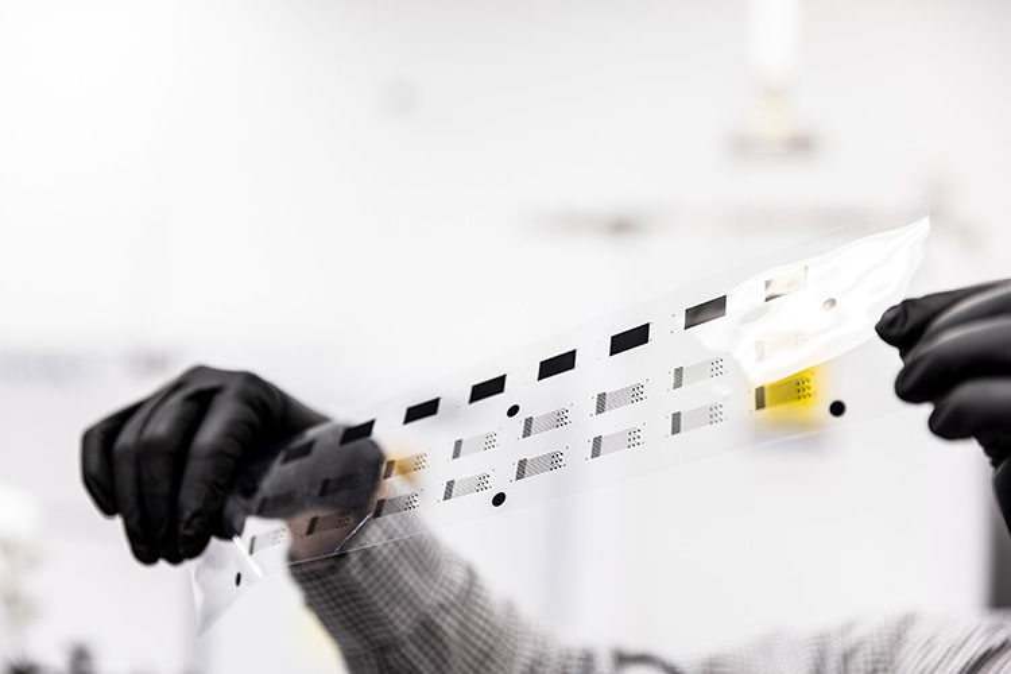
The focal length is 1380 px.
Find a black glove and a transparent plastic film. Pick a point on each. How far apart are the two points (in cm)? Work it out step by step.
Black glove: pixel (184, 456), depth ~ 72.5 cm
Transparent plastic film: pixel (585, 407), depth ~ 62.6 cm
Gap in the image plane ~ 20.7 cm
Depth gap = 72.5 - 62.6 = 9.9 cm
Total distance = sqrt(gap in the image plane**2 + depth gap**2) = sqrt(20.7**2 + 9.9**2) = 22.9 cm
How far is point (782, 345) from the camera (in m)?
0.585
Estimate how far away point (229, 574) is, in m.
0.682
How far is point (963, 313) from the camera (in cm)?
56.9
